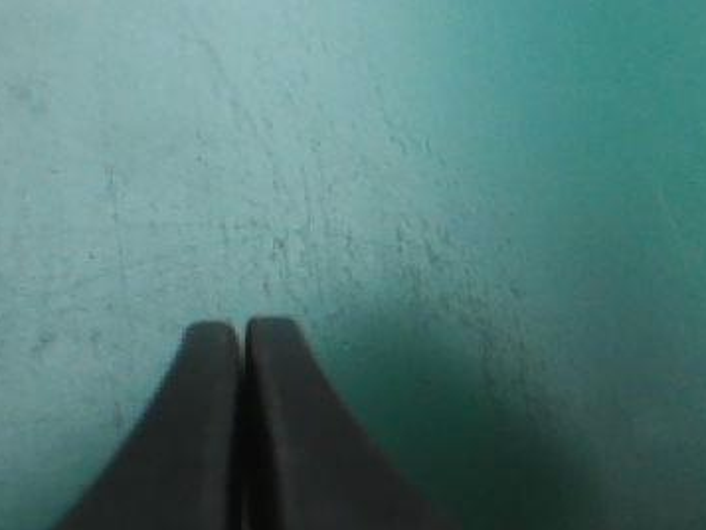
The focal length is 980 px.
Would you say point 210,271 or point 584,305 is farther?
point 584,305

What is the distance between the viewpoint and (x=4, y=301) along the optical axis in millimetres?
288

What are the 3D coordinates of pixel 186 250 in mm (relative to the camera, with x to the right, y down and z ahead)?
(-58, -5, 343)

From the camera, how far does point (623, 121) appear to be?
61.4cm

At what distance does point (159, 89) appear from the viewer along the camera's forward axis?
0.353 m

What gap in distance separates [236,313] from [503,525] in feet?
0.500

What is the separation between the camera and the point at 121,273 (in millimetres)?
321

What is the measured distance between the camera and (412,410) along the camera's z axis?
0.406 meters

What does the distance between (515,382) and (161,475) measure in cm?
38.7

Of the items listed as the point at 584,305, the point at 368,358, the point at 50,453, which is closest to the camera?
the point at 50,453

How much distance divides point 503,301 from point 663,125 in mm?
245

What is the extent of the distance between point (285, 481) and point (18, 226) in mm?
236

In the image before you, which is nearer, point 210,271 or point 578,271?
point 210,271

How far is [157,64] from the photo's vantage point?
355mm

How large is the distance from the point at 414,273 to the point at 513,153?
119mm

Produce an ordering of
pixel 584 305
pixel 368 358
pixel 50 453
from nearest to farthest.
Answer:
1. pixel 50 453
2. pixel 368 358
3. pixel 584 305

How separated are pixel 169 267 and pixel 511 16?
0.303m

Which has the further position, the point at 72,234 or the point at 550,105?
the point at 550,105

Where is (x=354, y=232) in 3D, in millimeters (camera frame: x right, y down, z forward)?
(1, -14, 410)

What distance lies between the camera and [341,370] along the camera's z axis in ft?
1.257

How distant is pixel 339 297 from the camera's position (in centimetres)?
39.3

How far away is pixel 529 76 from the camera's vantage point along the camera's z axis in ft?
1.807

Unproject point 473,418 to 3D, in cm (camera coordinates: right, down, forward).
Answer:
(4.9, 6.3, 43.3)
